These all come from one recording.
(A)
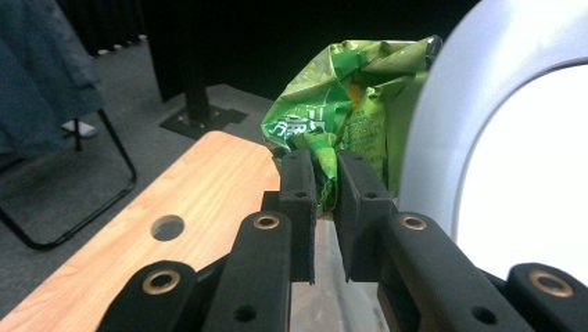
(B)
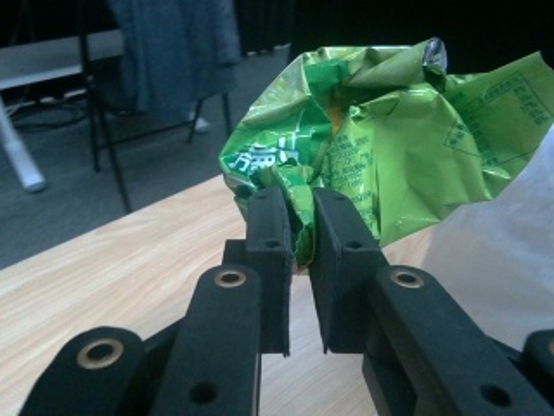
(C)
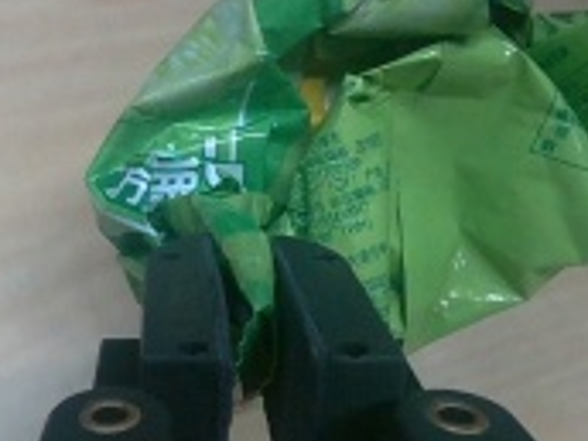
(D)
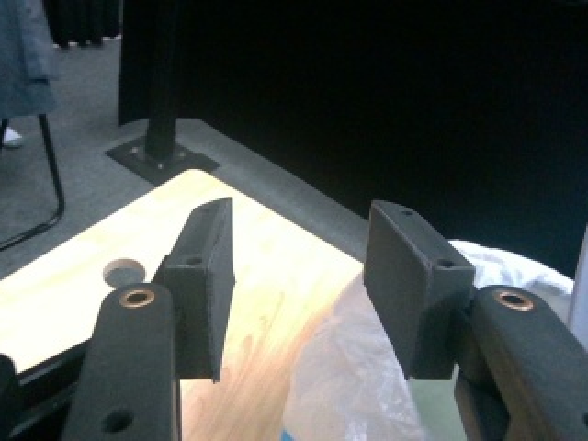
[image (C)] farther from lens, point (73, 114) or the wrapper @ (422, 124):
point (73, 114)
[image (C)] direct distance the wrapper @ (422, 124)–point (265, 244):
4 cm
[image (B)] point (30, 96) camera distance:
194 cm
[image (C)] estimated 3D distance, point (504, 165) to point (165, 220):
6 cm
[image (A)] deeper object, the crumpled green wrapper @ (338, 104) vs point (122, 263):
point (122, 263)
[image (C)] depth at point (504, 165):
13 cm
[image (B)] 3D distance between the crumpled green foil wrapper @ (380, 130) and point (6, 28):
217 cm
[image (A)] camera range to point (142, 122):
171 cm
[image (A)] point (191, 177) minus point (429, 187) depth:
44 cm
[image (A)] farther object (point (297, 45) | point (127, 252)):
point (297, 45)
